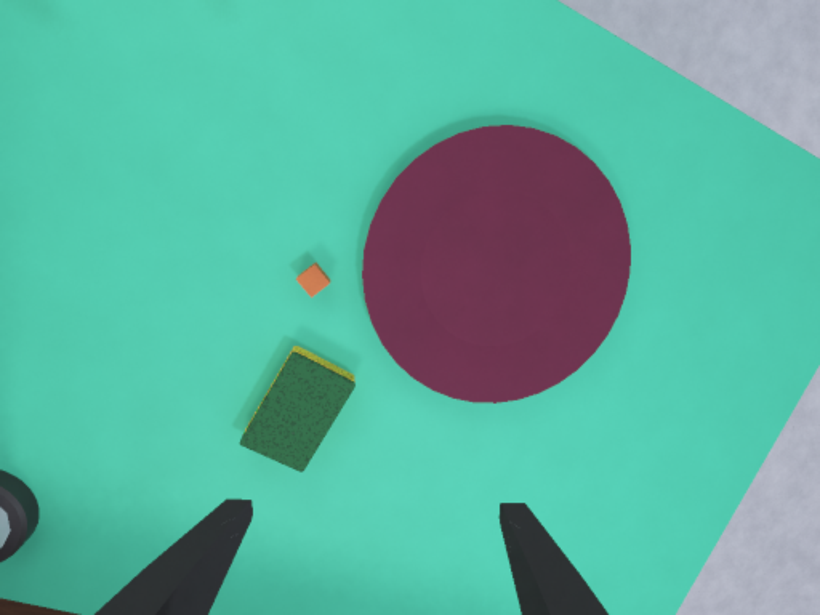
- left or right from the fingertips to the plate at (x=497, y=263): right
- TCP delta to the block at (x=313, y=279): left: 8 cm, up: 4 cm, forward: 27 cm
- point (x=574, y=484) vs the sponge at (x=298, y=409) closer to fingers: the sponge at (x=298, y=409)
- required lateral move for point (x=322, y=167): left
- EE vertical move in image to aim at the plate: up
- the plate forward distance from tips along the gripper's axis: 31 cm
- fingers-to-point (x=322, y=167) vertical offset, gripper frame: up: 14 cm
